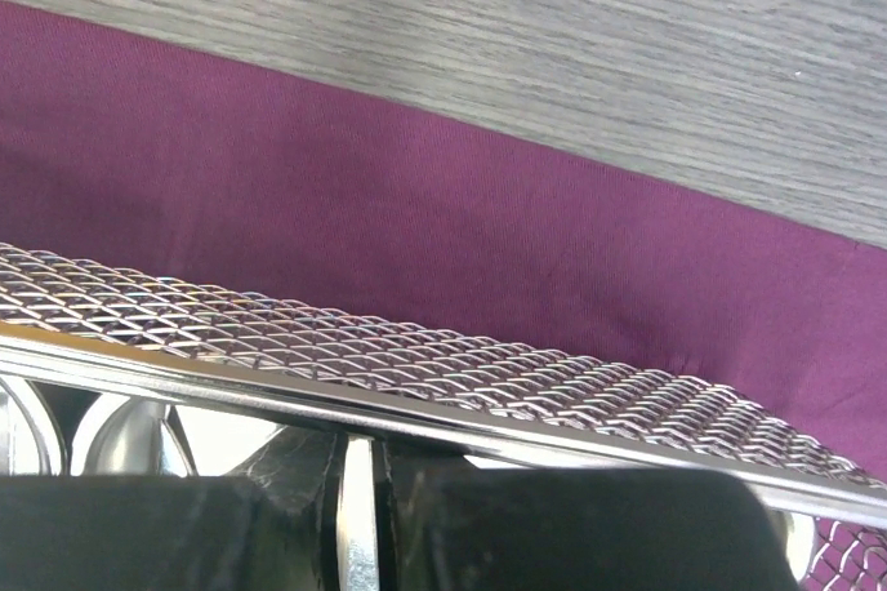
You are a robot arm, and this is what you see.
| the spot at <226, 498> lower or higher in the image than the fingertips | lower |
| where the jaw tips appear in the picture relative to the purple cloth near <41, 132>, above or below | below |
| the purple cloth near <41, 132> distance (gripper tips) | 10.0 centimetres |
